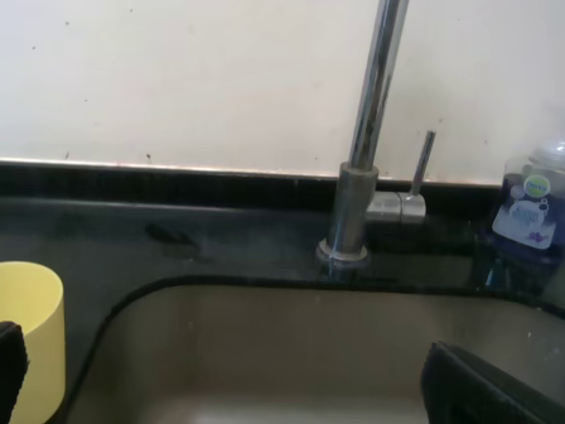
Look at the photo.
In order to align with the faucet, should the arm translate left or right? Right.
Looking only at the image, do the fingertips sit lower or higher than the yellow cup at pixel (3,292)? Lower.
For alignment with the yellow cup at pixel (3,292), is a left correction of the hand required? Yes.
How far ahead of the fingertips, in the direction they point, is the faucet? About 11.4 inches.
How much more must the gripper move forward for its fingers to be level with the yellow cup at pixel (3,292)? About 5.4 inches.
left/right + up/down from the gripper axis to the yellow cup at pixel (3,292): Left 5.7 inches and down 3.8 inches.
